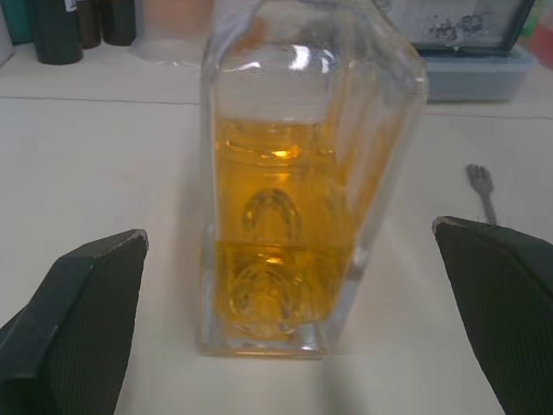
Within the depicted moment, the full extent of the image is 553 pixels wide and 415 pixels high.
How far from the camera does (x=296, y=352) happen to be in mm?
162

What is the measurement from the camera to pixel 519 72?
0.36 meters

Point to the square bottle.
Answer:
(302, 178)

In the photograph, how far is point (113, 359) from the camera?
7.4 centimetres

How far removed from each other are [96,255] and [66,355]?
0.02 m

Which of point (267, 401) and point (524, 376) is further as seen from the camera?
point (267, 401)

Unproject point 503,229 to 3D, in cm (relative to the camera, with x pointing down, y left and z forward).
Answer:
(0.4, -4.5, 8.6)

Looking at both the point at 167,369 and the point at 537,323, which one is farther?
the point at 167,369

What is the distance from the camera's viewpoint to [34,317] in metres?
0.06

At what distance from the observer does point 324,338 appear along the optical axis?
6.43 inches

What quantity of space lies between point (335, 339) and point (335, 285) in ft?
0.10

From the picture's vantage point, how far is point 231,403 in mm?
146

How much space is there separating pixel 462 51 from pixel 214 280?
0.32 meters

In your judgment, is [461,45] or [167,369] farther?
[461,45]

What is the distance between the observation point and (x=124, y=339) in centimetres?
8.0

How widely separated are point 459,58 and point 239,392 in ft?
1.03

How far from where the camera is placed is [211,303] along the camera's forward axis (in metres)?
0.15

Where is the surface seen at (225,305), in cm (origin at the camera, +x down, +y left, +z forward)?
(3.4, 1.8, 15.1)
